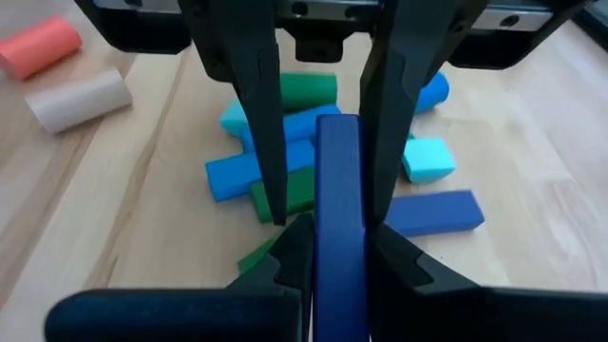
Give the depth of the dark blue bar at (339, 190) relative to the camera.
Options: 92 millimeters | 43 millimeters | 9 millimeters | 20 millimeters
92 millimeters
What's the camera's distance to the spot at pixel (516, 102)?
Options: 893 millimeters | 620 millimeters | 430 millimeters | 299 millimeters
299 millimeters
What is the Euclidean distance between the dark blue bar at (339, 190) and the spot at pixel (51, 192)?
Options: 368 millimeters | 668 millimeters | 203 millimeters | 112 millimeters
203 millimeters
